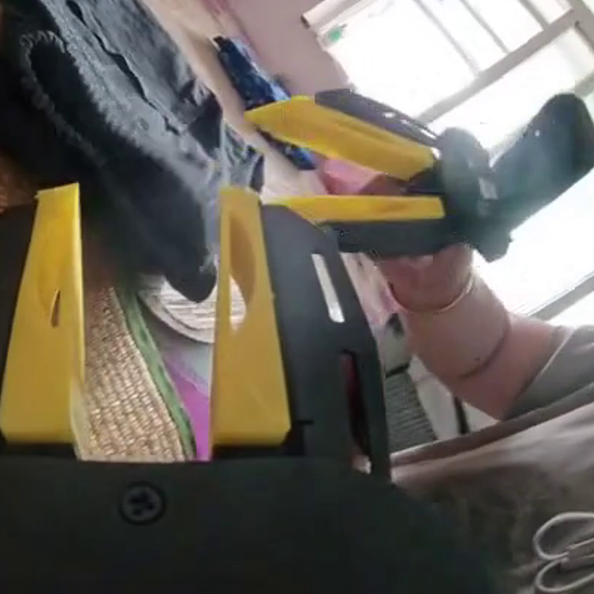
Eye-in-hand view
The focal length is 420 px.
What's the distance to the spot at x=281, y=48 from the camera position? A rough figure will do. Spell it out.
Two hundred sixty-eight centimetres.
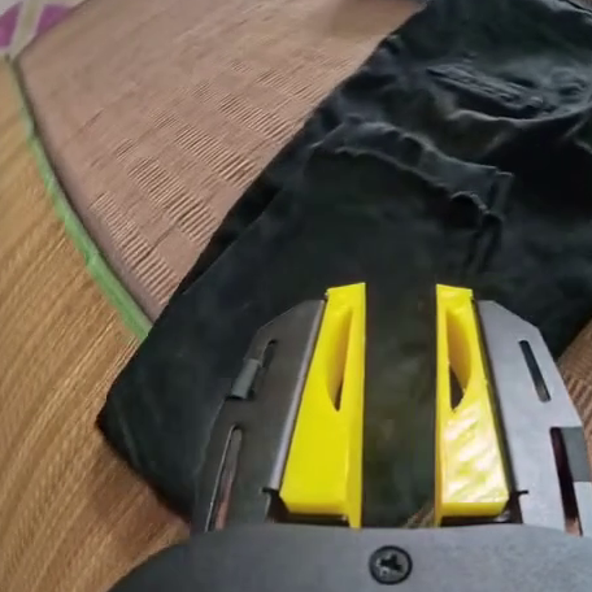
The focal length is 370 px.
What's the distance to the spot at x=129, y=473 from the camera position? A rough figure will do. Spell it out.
Forty-three centimetres.
